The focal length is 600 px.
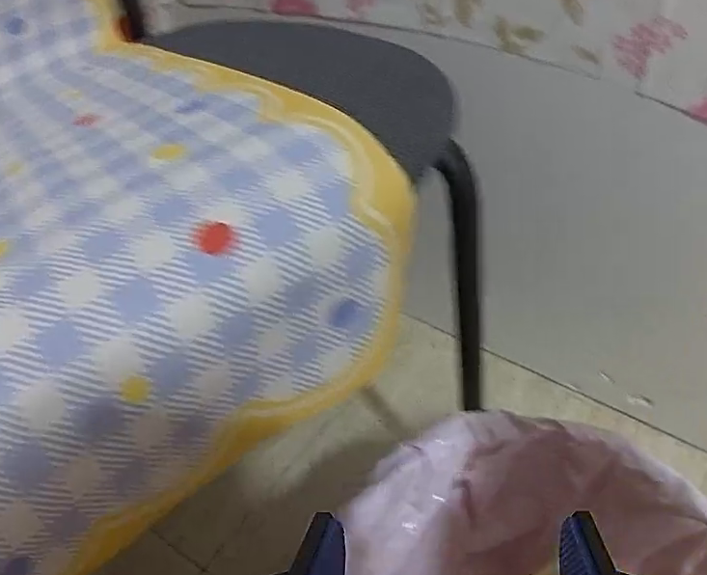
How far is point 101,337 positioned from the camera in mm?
190

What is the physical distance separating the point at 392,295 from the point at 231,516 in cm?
46.0

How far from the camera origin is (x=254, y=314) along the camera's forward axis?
0.222 metres

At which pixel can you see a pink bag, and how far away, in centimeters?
(694, 507), 31.5 centimeters

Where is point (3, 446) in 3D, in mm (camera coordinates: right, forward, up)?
(-117, 166, -46)

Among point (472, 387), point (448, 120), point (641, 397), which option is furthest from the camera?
point (641, 397)

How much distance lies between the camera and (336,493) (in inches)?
25.65

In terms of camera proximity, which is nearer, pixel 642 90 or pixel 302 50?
pixel 302 50

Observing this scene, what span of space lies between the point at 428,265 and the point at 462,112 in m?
0.226

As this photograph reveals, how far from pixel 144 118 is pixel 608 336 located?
22.24 inches

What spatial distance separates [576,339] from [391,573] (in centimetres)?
44.6

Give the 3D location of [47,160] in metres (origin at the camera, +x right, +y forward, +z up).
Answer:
(-0.161, 0.279, 0.071)

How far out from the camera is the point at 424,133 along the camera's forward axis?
29.1 cm

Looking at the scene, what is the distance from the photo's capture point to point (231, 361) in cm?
22.2

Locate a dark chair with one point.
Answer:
[338,83]

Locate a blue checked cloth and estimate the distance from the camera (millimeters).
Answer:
[58, 305], 191 millimeters

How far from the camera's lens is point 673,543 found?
32.9 centimetres

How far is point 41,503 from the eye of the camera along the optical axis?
0.175 meters

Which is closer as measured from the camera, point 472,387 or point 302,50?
point 302,50

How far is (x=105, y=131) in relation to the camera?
0.973ft
